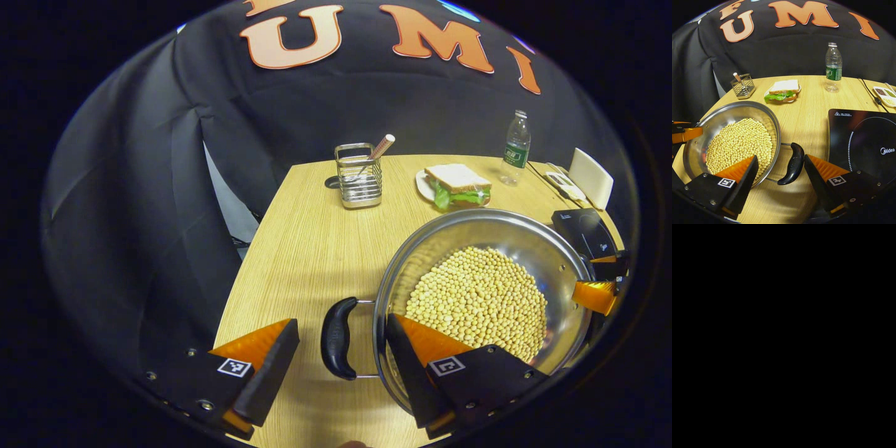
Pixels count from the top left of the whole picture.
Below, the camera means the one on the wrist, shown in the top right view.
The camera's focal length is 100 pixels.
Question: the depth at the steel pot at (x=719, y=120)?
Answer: 9.6 inches

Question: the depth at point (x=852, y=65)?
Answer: 17.2 inches

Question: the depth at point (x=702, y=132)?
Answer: 7.6 inches

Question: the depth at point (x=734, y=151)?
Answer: 7.8 inches

